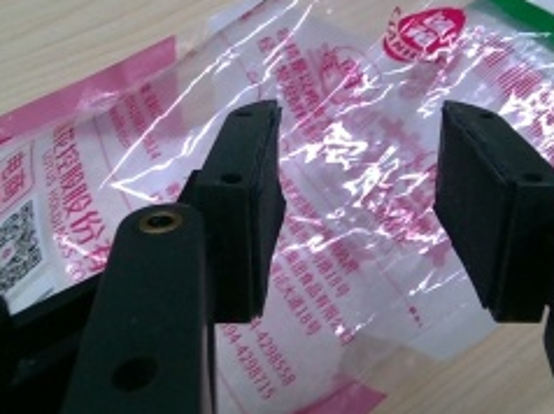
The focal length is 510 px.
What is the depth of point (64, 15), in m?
0.25
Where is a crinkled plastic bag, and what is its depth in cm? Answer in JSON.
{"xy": [385, 38], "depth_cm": 16.3}
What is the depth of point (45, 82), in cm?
21.7
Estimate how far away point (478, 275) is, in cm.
8.6
